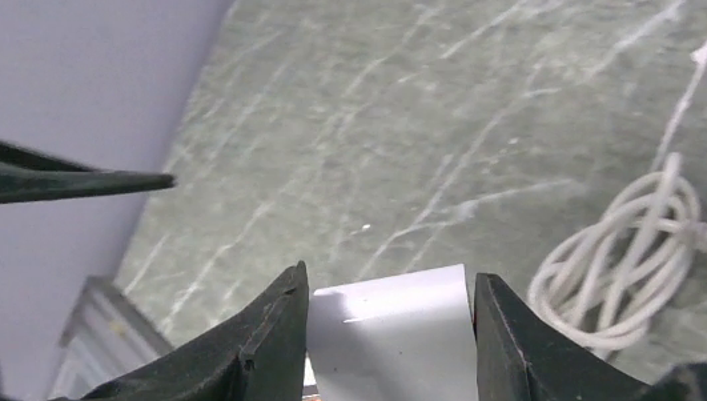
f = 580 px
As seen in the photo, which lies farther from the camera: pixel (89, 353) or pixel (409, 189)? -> It would be pixel (89, 353).
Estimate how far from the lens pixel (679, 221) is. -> Around 31.1 cm.
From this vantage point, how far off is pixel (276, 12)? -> Maybe 62.2 cm.
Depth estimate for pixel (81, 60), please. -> About 62.6 cm from the camera.
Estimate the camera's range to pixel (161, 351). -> About 62.5 cm from the camera.
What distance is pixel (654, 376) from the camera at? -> 32.5 cm or so.
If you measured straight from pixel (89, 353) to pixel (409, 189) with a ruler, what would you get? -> roughly 46.5 cm
